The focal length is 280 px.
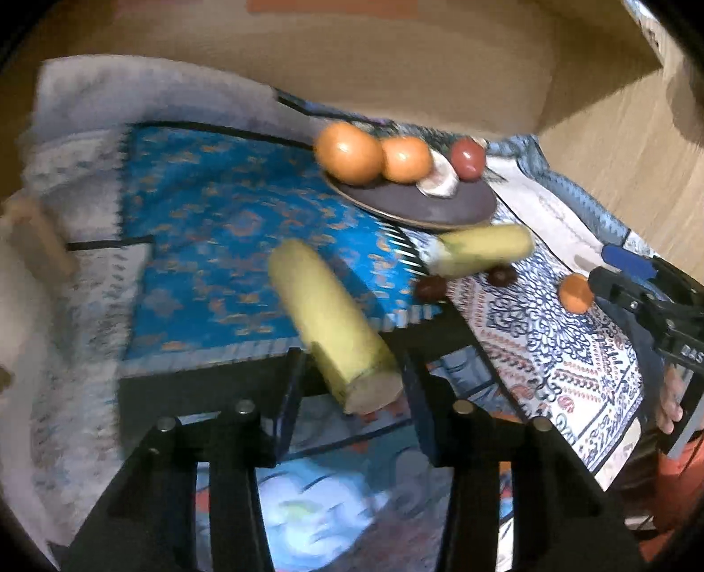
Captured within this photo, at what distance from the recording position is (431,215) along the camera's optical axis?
0.797 ft

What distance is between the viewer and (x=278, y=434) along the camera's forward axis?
6.7 cm

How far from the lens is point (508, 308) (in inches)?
7.39

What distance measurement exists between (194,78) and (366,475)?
0.272 metres

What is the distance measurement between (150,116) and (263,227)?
0.445ft

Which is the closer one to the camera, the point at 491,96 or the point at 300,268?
the point at 300,268

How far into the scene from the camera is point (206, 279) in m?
0.180

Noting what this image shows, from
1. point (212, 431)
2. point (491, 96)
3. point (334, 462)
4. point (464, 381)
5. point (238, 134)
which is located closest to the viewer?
point (212, 431)

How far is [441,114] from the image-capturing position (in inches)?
13.84

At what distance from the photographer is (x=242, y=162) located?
0.725 ft

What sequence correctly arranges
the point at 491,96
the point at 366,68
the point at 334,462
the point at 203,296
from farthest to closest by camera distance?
the point at 491,96
the point at 366,68
the point at 203,296
the point at 334,462

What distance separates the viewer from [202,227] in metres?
0.207

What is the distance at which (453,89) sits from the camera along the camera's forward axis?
1.036ft

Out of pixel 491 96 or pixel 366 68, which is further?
pixel 491 96

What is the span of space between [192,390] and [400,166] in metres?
0.256

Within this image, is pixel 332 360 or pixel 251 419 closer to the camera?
pixel 251 419

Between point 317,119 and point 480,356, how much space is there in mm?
303

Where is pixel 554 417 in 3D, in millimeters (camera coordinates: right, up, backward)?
(129, -84, -125)

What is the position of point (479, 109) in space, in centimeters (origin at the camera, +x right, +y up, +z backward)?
(21.0, 29.1, -34.9)

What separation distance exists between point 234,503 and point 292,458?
0.073 meters

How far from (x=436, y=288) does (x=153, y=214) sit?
246 millimetres

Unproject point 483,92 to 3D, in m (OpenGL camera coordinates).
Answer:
(0.211, 0.311, -0.323)

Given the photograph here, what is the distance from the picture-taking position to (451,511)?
4.3cm
